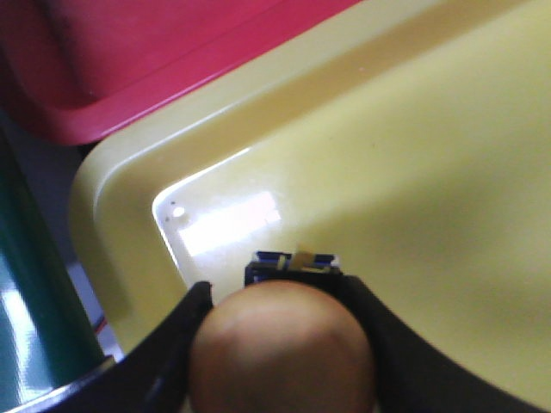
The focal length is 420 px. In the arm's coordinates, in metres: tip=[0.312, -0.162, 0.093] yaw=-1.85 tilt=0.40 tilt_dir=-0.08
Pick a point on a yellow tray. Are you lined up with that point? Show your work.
Yellow tray: at (383, 142)
Where the gripper would land: (283, 312)
Offset right in the picture: about 0.041 m
Offset up in the picture: about 0.057 m
Picture right, in the arm's axes = (cos(yaw), sin(yaw)) = (cos(-1.85), sin(-1.85)) = (-0.276, -0.961)
Picture up, in the arm's axes = (-sin(yaw), cos(yaw)) = (0.961, -0.276)
Move = offset right * picture right + offset up * picture up = 0.041 * (-0.276, -0.961) + 0.057 * (0.961, -0.276) = (0.043, -0.055) m
Goal = tip + move = (0.312, -0.162) + (0.043, -0.055) = (0.355, -0.217) m
Distance to move = sqrt(0.043^2 + (-0.055)^2) = 0.070 m
Lined up (within 0.02 m)? 0.070 >= 0.02, so no
